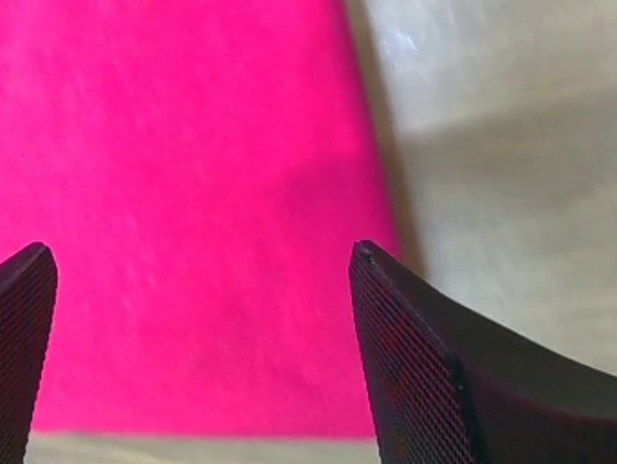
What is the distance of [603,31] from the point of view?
0.18m

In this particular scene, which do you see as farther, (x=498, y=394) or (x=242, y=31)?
(x=242, y=31)

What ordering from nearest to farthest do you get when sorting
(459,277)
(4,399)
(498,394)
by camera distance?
(498,394) → (4,399) → (459,277)

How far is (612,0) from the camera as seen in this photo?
0.18 m

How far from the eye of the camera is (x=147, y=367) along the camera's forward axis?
0.25 metres

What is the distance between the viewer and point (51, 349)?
26.2 centimetres

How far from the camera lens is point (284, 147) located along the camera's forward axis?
0.21 m

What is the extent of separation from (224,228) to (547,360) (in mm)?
149

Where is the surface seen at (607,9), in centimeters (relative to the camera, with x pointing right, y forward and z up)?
(7.3, 17.7, 5.5)

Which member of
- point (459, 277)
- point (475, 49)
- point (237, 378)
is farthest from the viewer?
point (237, 378)

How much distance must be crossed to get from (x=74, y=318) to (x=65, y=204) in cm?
4.2

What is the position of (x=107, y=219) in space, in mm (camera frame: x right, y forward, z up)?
(-70, 240, 4)

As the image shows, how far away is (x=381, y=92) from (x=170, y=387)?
0.12m

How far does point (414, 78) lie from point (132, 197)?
10.1 cm

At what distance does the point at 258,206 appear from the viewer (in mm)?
221

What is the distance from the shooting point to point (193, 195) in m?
0.23

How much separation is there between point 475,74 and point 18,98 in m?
0.15

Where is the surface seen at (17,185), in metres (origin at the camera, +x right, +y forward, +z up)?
(-0.107, 0.249, 0.017)

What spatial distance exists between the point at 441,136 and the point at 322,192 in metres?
0.04

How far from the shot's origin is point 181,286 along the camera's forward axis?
0.24 meters

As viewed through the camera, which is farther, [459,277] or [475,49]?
[459,277]

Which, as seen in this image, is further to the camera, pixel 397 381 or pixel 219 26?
pixel 219 26

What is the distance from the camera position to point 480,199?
203mm
